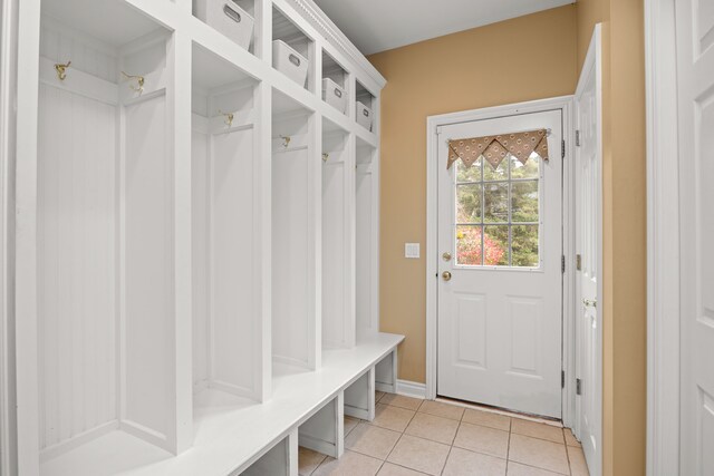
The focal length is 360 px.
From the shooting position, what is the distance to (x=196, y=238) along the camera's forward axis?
184cm

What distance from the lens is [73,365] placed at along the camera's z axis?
1.38m

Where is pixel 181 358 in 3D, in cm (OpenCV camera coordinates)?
(-64, 44, 131)

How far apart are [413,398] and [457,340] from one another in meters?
0.57

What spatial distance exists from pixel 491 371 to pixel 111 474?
2.26 m

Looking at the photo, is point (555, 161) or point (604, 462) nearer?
point (604, 462)

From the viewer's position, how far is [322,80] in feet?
7.66

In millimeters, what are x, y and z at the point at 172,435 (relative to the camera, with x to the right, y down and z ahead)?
(-664, 710, 1301)

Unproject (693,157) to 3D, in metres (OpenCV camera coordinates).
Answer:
(1.08, -0.26, 1.16)

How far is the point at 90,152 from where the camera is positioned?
1.43 meters

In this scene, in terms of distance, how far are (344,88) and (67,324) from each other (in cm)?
208

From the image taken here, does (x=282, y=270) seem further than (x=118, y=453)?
Yes

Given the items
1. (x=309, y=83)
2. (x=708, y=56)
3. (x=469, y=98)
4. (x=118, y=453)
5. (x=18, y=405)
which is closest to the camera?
(x=18, y=405)

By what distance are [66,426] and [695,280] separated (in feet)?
7.40

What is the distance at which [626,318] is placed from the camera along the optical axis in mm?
1384

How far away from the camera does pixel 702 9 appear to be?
1.11 metres

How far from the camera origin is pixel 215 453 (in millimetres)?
1309

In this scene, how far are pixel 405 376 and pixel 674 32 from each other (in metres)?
2.53

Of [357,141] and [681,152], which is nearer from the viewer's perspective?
[681,152]

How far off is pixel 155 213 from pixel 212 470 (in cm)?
93

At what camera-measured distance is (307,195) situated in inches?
82.7

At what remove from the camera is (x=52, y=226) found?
4.34ft

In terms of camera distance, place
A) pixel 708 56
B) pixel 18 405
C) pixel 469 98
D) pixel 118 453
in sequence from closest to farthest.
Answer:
pixel 18 405
pixel 708 56
pixel 118 453
pixel 469 98
